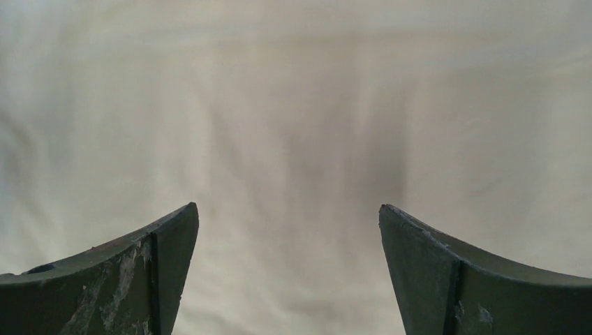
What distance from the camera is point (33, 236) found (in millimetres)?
328

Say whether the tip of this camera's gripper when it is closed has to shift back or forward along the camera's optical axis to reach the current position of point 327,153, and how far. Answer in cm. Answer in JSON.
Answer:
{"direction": "forward", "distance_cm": 8.3}

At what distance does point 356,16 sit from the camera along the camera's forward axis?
228 millimetres

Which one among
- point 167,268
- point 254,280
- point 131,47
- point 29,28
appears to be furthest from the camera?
point 29,28

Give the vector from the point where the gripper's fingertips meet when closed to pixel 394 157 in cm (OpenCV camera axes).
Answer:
(7.5, -2.9, 6.9)

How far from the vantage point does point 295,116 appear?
0.24 m

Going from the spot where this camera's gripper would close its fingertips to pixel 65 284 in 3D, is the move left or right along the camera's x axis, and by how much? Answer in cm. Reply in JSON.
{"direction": "left", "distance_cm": 4.4}

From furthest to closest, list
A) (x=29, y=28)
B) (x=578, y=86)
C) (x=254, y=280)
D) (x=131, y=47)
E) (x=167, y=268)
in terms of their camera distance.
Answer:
1. (x=29, y=28)
2. (x=131, y=47)
3. (x=254, y=280)
4. (x=578, y=86)
5. (x=167, y=268)

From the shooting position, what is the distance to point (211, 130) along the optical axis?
0.26 m

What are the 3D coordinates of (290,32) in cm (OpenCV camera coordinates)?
(-0.5, -11.1, 24.3)

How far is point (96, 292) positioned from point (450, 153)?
20.9 centimetres

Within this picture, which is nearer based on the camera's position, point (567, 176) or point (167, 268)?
point (167, 268)

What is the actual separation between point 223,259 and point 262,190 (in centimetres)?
7.0

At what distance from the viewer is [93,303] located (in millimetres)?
70

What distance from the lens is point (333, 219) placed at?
0.755 feet

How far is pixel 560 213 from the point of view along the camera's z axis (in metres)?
0.19

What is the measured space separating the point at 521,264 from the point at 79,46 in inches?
15.73

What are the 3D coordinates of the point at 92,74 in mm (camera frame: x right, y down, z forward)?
(-209, -98, 306)

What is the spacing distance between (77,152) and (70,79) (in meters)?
0.08

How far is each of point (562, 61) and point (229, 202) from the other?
254mm

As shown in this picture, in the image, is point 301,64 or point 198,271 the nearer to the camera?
point 301,64

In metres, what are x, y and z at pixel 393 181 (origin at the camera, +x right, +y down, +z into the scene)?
(0.070, 0.008, 0.218)

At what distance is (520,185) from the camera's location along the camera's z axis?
0.19 metres

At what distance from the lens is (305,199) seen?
23.7 centimetres

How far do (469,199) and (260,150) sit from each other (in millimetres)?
158

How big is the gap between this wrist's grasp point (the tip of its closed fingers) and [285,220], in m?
0.10

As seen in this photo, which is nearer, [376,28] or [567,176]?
[567,176]
